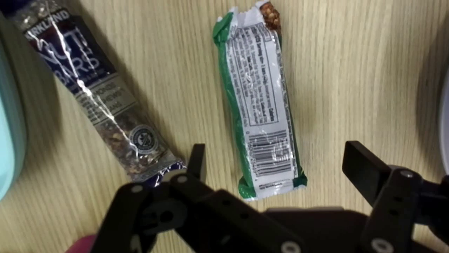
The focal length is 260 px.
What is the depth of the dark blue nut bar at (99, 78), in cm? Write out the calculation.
True span ≈ 3.2 cm
Opposite edges: (75, 98), (114, 67)
Span in the image = √((114 − 75)² + (98 − 67)²) = 50 px
Depth = focal length × true span / span in the image = 260 × 3.2 / 50 = 16.6 cm
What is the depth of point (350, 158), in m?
0.150
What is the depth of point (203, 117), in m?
0.190
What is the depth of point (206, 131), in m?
0.193
